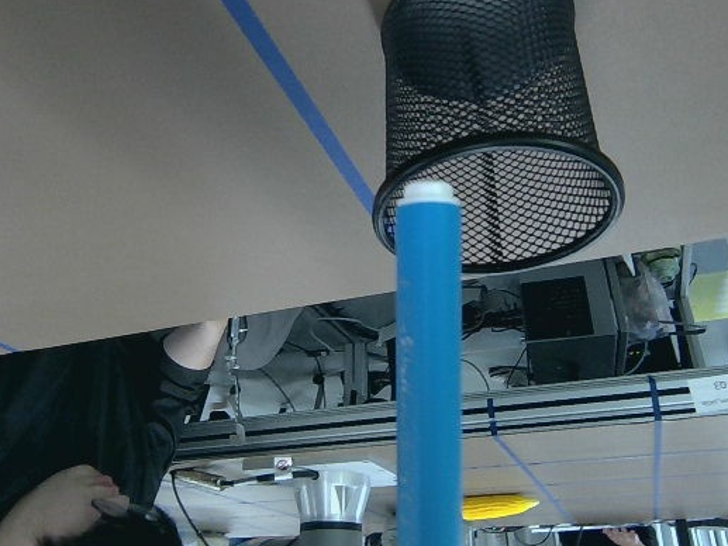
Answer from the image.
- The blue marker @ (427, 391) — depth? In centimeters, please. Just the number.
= 13.9
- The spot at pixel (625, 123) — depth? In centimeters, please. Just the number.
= 34.2
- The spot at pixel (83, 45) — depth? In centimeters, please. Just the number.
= 29.7
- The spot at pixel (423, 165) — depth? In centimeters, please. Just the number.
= 21.8
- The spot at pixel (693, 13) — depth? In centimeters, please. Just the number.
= 27.7
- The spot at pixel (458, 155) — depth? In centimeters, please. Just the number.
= 21.3
